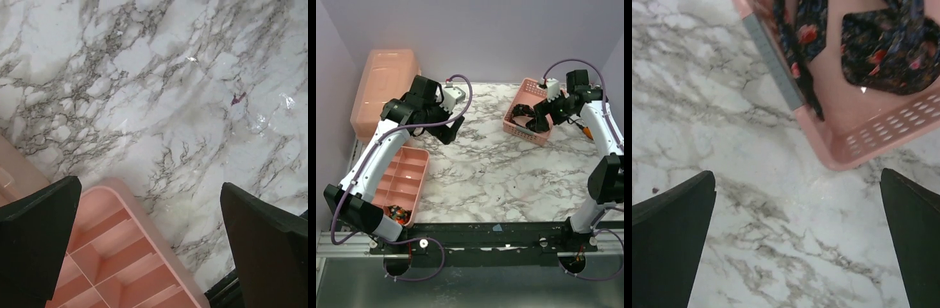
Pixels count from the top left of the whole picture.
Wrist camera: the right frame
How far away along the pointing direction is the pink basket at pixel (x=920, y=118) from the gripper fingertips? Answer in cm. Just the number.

8.6

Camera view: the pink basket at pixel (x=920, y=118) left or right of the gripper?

right

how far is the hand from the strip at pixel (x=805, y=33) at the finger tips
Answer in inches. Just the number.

7.1

